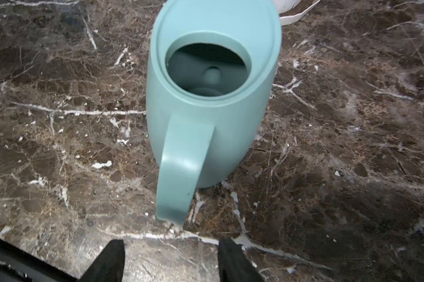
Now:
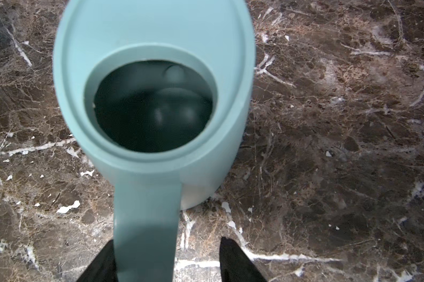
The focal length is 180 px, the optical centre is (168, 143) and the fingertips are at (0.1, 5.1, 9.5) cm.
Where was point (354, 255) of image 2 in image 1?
[346, 269]
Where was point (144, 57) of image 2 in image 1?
[207, 41]
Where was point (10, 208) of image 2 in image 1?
[56, 154]
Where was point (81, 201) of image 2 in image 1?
[113, 162]
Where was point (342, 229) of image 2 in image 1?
[339, 242]
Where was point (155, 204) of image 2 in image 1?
[194, 136]
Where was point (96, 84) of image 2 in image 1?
[173, 51]
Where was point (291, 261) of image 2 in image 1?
[285, 258]
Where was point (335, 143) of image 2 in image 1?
[345, 165]
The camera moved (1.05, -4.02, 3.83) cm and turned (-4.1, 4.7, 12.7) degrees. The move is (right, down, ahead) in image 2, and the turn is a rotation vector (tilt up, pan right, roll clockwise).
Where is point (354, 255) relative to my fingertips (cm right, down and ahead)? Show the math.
Same point in image 1: (346, 269)
Lens distortion: small
Without the rotation = (346, 269) rotated by (4.1, -4.7, -12.7) degrees = (332, 207)
Parallax in y = 207 - 255 = -48 px
Pixels from centre = 207 - 143 = 64 px
Depth = (focal length * move down - pixels from centre * move ahead) / parallax = (180 * (-4.02) - 64 * 3.83) / (-48) = (-723.6 - 245.12) / (-48) = -968.72 / (-48) = 20.2 cm
Right of the camera ~ 20.9 cm
Down from the camera ~ 11.8 cm
Offset = (right, down, depth) - fingertips = (20.9, 11.8, 20.2) - (0.1, 5.1, 9.5) = (20.8, 6.7, 10.7) cm
If I closed now, would that point be between the fingertips? no
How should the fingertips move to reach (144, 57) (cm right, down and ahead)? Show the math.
Same point in image 1: (207, 41)
Lens distortion: small, but non-square pixels can throw off triangulation
Depth by eye ~ 7.6 cm
Right of the camera ~ -1.0 cm
Down from the camera ~ -3.4 cm
Offset = (right, down, depth) - fingertips = (-1.0, -3.4, 7.6) - (0.1, 5.1, 9.5) = (-1.1, -8.5, -1.9) cm
If I closed now, would that point be between the fingertips? no
